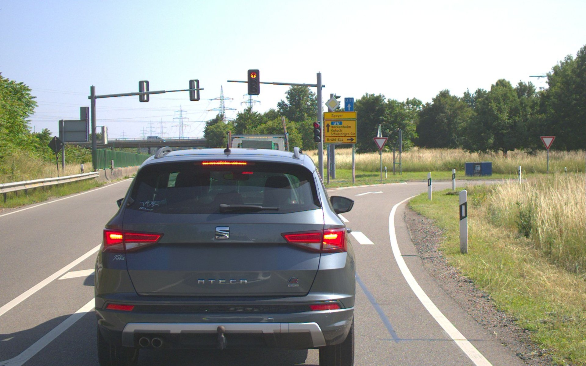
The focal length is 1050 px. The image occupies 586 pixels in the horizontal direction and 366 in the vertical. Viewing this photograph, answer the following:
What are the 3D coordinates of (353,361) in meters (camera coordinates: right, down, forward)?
(0.43, 1.24, 7.13)

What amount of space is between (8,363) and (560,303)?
20.1 feet

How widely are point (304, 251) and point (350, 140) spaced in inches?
1938

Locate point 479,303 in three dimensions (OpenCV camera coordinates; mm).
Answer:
(2106, 1383, 11690)

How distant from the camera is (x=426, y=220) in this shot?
2656 centimetres

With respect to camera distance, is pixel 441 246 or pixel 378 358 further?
pixel 441 246

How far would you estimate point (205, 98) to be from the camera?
6857 cm

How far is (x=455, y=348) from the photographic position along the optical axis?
28.2ft

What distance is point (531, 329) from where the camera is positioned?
9546mm

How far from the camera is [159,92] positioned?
223 feet

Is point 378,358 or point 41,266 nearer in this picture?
point 378,358

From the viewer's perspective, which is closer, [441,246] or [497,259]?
[497,259]

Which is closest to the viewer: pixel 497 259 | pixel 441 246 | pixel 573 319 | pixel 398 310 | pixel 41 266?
pixel 573 319

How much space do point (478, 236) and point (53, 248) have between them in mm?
7747

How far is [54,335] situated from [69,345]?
0.51 metres

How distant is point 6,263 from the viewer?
604 inches

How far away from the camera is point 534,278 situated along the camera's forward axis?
1361 centimetres

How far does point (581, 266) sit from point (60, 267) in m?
7.69

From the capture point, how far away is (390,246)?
61.6 ft

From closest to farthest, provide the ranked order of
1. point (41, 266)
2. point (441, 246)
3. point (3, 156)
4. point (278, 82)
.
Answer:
point (41, 266), point (441, 246), point (3, 156), point (278, 82)

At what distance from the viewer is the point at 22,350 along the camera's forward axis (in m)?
8.38

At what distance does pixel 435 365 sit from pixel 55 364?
285 cm

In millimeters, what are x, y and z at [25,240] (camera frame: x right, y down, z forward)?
(-4978, 1137, 19603)
